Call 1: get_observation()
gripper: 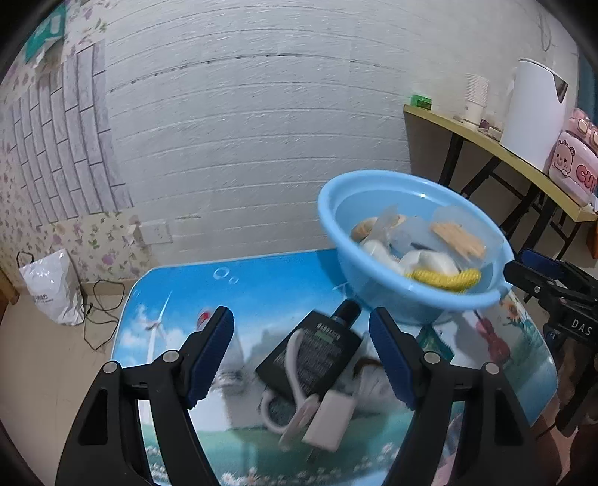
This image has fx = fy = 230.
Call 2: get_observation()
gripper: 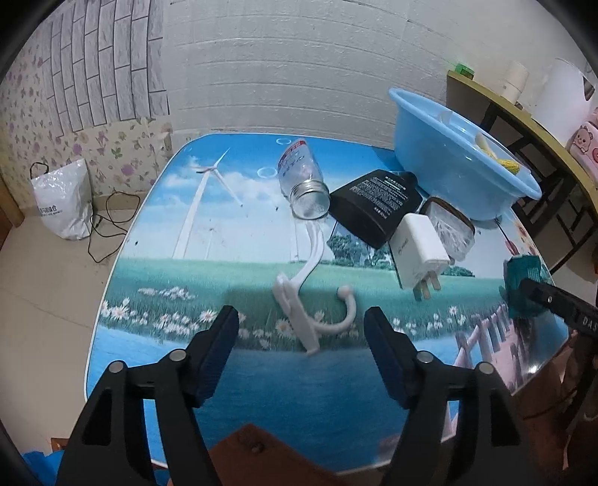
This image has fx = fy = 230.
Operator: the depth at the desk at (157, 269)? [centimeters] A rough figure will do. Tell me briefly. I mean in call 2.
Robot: That's 14 centimetres.
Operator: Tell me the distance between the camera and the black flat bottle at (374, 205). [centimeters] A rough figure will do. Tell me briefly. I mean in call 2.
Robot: The depth is 18 centimetres.
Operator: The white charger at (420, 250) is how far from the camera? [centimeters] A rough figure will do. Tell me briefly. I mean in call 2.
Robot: Roughly 14 centimetres.
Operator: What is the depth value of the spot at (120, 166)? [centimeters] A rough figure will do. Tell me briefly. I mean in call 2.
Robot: Close to 69 centimetres.
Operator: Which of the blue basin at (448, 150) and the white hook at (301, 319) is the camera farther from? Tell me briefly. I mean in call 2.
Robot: The farther one is the blue basin.
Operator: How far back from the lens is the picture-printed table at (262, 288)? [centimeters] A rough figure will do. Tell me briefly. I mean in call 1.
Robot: The depth is 27 centimetres.
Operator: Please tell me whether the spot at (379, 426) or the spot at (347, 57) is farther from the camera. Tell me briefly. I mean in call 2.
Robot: The spot at (347, 57) is further away.
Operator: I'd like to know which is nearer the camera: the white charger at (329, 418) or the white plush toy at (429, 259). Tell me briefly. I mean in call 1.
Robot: The nearer one is the white charger.
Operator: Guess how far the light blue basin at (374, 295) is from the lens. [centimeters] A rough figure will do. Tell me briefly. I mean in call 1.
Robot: Depth: 22 centimetres.
